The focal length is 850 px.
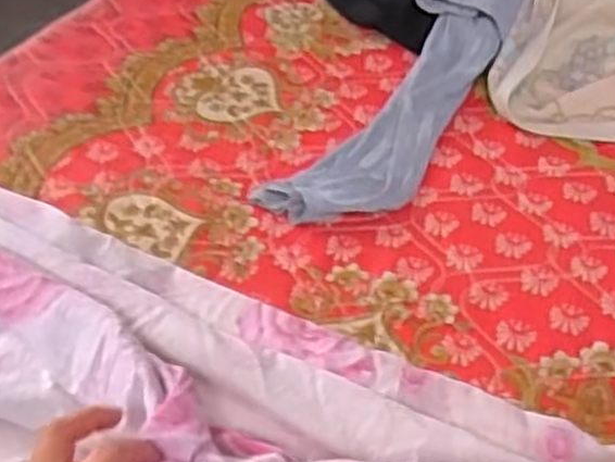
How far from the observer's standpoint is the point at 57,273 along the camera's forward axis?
663 mm

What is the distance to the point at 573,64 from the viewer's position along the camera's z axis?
0.919 metres

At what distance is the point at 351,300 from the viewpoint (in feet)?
2.271

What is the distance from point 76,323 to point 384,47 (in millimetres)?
564

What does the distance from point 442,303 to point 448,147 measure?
227 millimetres

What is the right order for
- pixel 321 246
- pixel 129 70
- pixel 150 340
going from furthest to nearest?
pixel 129 70 > pixel 321 246 > pixel 150 340

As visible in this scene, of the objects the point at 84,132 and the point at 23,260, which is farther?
the point at 84,132

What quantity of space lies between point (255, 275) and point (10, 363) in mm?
209

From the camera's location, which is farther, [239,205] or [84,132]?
[84,132]

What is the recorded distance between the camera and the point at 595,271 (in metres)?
0.706

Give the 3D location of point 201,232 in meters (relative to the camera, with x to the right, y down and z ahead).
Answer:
(-0.094, 0.001, 0.759)

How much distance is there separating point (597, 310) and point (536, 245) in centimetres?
8.8

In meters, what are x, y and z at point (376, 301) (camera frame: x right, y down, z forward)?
(0.057, 0.058, 0.690)

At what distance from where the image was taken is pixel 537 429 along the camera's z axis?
1.850 ft

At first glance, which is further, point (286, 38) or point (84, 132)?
point (286, 38)

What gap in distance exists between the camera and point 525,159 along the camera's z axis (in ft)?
2.757

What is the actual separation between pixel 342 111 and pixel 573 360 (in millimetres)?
397

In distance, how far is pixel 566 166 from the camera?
82.8 cm

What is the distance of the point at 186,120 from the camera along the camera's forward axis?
2.944ft

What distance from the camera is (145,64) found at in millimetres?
983

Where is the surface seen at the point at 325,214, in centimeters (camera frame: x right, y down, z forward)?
(1.6, -1.5, 76.6)

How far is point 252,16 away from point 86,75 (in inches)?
8.84

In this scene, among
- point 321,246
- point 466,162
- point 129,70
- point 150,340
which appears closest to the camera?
point 150,340
